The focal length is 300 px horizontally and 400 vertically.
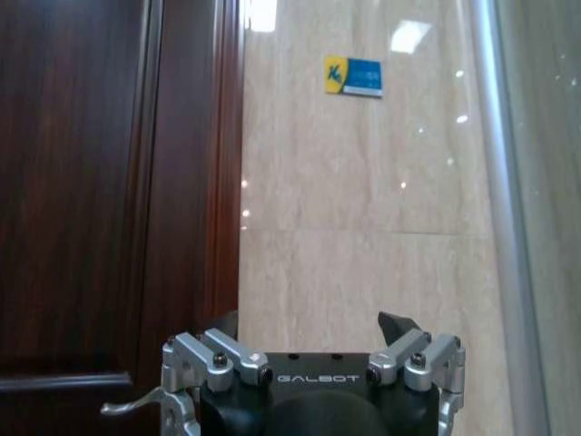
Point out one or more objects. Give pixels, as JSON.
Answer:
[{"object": "silver door handle", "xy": [136, 405]}]

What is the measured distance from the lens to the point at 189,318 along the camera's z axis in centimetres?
57.0

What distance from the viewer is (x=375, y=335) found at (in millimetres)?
592

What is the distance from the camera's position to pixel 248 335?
552 millimetres
